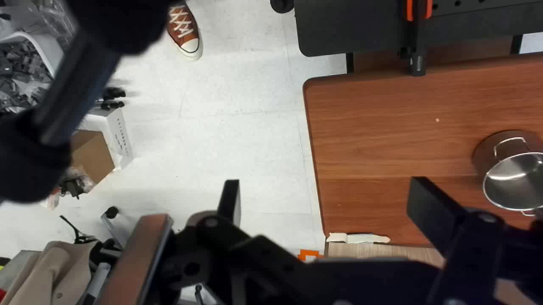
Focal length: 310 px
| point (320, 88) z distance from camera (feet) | 1.6 |
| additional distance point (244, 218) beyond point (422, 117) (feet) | 4.6 |
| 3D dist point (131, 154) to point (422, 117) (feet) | 5.5 |
